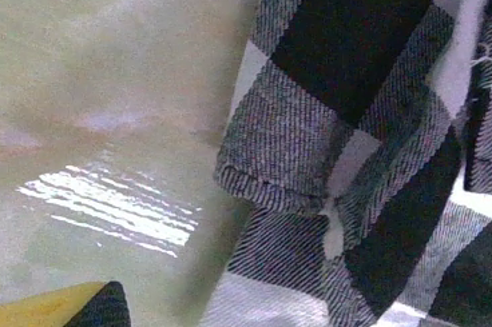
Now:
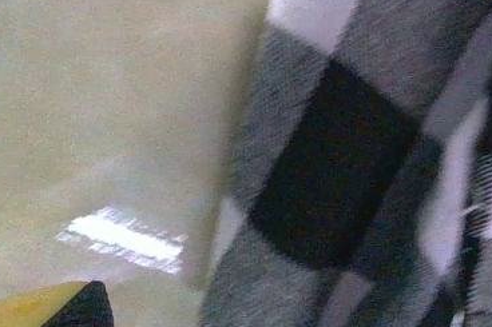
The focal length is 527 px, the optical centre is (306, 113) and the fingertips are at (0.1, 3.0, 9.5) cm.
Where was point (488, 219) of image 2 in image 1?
out of view
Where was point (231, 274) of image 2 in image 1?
[253, 110]
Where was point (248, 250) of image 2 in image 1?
[269, 88]
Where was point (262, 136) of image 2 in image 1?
out of view
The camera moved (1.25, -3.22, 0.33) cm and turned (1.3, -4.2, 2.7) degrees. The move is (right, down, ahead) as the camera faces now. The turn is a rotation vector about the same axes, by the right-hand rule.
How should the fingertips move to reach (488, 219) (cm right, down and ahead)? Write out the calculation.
Match in image 1: out of view, so can't triangulate
Estimated depth: about 11.5 cm
Right of the camera = (x - centre x) * depth / focal length = (488 - 306) * 11.5 / 527 = 4.0 cm
Down from the camera = (y - centre y) * depth / focal length = (219 - 113) * 11.5 / 527 = 2.3 cm
From the fingertips = (right, down, depth) - fingertips = (4.0, 2.3, 11.5) - (0.1, 3.0, 9.5) = (3.9, -0.7, 2.0) cm
Between the fingers? no
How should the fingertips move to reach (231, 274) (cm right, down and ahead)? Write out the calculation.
Match in image 1: (253, 110)
Lens distortion: small
With the camera's turn undone = (253, 110) rotated by (-1.3, 4.2, -2.7) degrees = (292, 124)
Parallax in y = 124 - 274 = -150 px
Pixels from centre = 124 - 113 = 11 px
Depth = (focal length * move down - pixels from centre * move ahead) / parallax = (527 * (-3.22) - 11 * 0.33) / (-150) = (-1696.94 - 3.63) / (-150) = -1700.57 / (-150) = 11.3 cm
Right of the camera = (x - centre x) * depth / focal length = (231 - 306) * 11.3 / 527 = -1.6 cm
Down from the camera = (y - centre y) * depth / focal length = (274 - 113) * 11.3 / 527 = 3.5 cm
From the fingertips = (right, down, depth) - fingertips = (-1.6, 3.5, 11.3) - (0.1, 3.0, 9.5) = (-1.7, 0.5, 1.8) cm
Between the fingers? maybe
